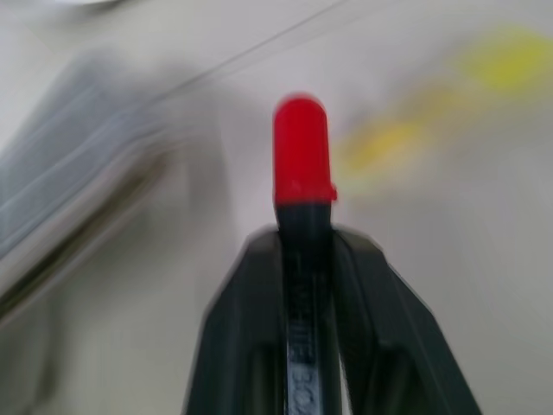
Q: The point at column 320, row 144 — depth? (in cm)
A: 9.3
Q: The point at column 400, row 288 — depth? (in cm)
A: 6.7
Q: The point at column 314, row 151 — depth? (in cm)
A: 9.2
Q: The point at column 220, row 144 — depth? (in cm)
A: 18.4
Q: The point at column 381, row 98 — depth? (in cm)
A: 16.0
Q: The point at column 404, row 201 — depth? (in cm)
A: 14.1
